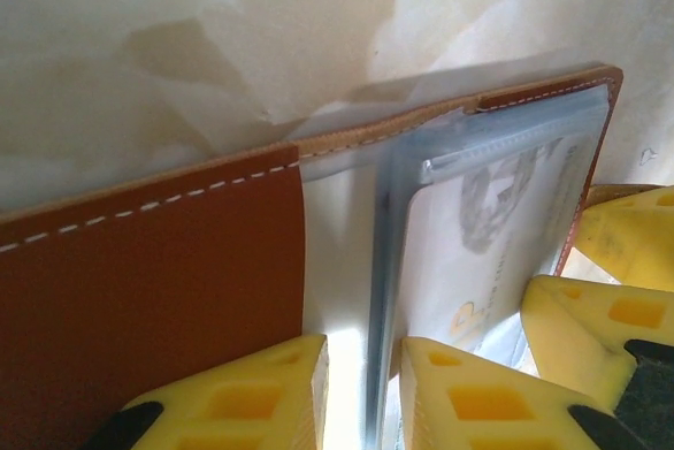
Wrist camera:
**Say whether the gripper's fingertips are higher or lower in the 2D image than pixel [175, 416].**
higher

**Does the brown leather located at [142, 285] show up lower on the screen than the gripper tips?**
no

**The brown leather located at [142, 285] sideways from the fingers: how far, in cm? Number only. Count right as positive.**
-3.0

